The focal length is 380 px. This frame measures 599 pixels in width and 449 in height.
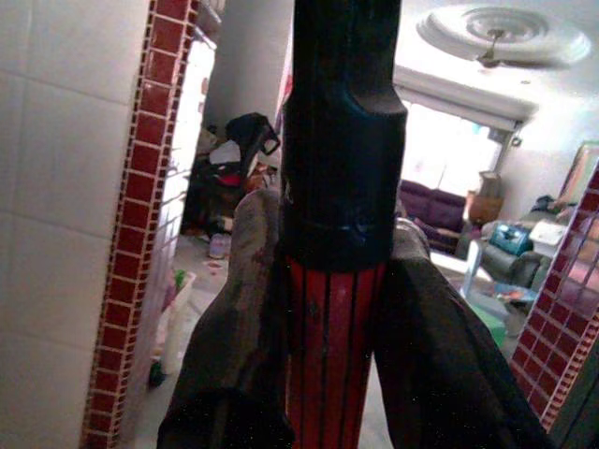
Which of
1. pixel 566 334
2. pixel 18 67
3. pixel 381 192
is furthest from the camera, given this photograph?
pixel 566 334

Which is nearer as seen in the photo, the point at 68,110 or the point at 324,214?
the point at 324,214

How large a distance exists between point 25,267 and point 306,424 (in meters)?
0.77

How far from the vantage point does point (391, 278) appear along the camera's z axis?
0.08 m

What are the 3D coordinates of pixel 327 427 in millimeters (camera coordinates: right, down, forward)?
(6, 48, 89)

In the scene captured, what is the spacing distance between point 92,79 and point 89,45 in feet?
0.16

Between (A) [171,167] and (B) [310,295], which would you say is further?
(A) [171,167]

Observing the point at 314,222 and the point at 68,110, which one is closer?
the point at 314,222

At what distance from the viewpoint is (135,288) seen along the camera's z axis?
67.6cm

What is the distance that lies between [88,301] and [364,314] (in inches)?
29.14

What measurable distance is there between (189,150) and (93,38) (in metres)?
0.23

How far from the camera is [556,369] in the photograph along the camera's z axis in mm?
797

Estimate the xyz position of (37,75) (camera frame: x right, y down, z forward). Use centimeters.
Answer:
(-41.7, -23.1, 60.8)

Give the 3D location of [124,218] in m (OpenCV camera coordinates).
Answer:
(-0.300, -0.005, 0.646)

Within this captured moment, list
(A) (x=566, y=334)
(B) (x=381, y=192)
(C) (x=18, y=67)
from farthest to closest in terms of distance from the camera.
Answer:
(A) (x=566, y=334) → (C) (x=18, y=67) → (B) (x=381, y=192)

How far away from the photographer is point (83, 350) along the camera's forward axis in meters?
0.71

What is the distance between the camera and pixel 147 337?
0.79m

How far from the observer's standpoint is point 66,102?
0.61 m

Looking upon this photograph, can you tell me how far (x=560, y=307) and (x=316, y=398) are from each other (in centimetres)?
94.3

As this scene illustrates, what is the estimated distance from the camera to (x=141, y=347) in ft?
2.49

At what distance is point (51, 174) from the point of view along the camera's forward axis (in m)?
0.64

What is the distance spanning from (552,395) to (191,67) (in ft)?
3.06

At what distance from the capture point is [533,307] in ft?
3.02
